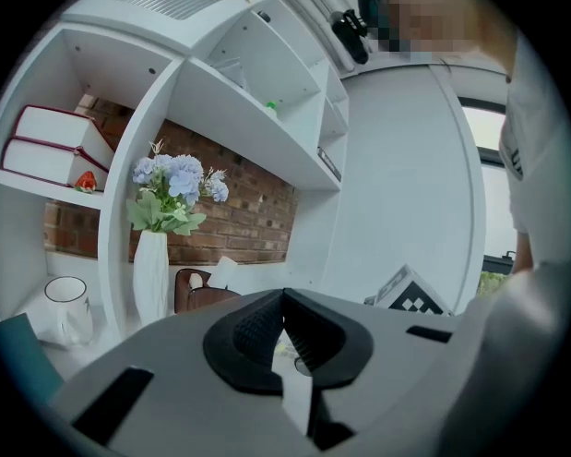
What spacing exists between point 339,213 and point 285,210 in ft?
1.015

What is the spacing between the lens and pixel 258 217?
2.182 feet

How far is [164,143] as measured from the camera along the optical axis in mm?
309

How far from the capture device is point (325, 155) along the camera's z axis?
1.483 feet

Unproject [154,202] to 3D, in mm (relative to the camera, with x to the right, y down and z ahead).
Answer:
(-205, -38, 166)

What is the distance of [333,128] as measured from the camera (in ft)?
1.977

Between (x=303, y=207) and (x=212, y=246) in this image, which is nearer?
(x=212, y=246)

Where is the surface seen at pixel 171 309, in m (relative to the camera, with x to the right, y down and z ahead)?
(-0.287, 0.211, 0.264)

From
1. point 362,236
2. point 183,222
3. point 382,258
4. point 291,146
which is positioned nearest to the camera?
point 183,222

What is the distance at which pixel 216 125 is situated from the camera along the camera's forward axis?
296 mm

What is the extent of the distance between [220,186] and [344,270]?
1.911 ft

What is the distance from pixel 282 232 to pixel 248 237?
23.8 cm

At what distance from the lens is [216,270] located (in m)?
0.327

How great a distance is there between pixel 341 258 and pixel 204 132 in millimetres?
713

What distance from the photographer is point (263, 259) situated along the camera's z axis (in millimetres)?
740

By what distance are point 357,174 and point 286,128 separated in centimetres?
44.9

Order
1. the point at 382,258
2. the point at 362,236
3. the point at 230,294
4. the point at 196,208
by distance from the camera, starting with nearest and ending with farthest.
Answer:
the point at 230,294 → the point at 196,208 → the point at 382,258 → the point at 362,236

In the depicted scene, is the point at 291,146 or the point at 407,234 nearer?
the point at 291,146

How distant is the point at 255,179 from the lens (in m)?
0.613

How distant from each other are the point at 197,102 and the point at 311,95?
44.7 cm

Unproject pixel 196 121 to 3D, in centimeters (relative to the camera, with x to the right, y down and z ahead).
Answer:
(-24.3, -29.1, 27.8)

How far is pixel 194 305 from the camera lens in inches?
8.47

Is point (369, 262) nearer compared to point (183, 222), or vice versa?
point (183, 222)
